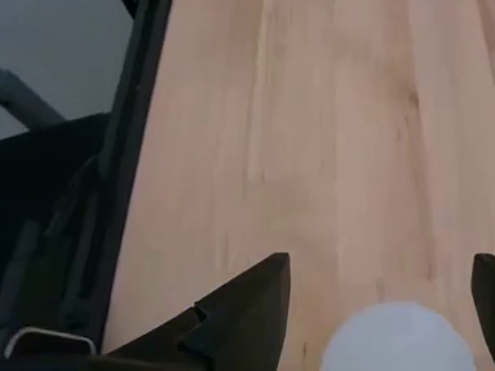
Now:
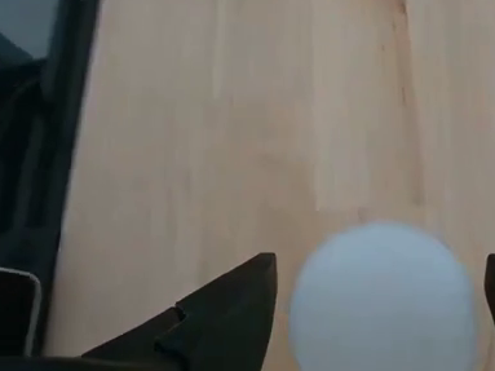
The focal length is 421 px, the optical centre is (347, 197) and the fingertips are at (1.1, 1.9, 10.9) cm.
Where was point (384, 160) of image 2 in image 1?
[399, 238]
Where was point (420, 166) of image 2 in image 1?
[431, 243]
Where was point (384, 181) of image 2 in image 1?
[399, 257]
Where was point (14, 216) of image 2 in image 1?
[68, 287]
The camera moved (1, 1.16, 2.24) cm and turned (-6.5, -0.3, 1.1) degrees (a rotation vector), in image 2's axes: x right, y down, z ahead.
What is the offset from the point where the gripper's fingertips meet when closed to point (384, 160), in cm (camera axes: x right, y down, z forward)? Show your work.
Match in image 1: (399, 238)
Lens distortion: small
Without the rotation = (399, 238) rotated by (6.5, 0.3, -1.1) degrees = (401, 189)
Disparity in y = 189 - 160 = 29 px
Pixels from centre = 189 - 197 = -8 px
Depth = (focal length × move down - pixels from centre × move ahead) / disparity = (421 × 1.16 - (-8) × 2.24) / 29 = (488.36 - (-17.92)) / 29 = 506.28 / 29 = 17.5 cm
Right of the camera = (x - centre x) × depth / focal length = (384 - 347) × 17.5 / 421 = 1.5 cm
Down from the camera = (y - centre y) × depth / focal length = (160 - 197) × 17.5 / 421 = -1.5 cm
From the fingertips = (right, down, depth) - fingertips = (1.5, -1.5, 17.5) - (1.1, 1.9, 10.9) = (0.4, -3.4, 6.6) cm
Between the fingers? no
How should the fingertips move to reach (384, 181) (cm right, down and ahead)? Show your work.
Match in image 1: (399, 257)
Lens distortion: small
Without the rotation = (399, 257) rotated by (6.5, 0.3, -1.1) degrees = (401, 208)
Disparity in y = 208 - 181 = 27 px
Pixels from centre = 208 - 197 = 11 px
Depth = (focal length × move down - pixels from centre × move ahead) / disparity = (421 × 1.16 - 11 × 2.24) / 27 = (488.36 - 24.64) / 27 = 463.72 / 27 = 17.2 cm
Right of the camera = (x - centre x) × depth / focal length = (384 - 347) × 17.2 / 421 = 1.5 cm
Down from the camera = (y - centre y) × depth / focal length = (181 - 197) × 17.2 / 421 = -0.7 cm
From the fingertips = (right, down, depth) - fingertips = (1.5, -0.7, 17.2) - (1.1, 1.9, 10.9) = (0.4, -2.6, 6.3) cm
Between the fingers? no
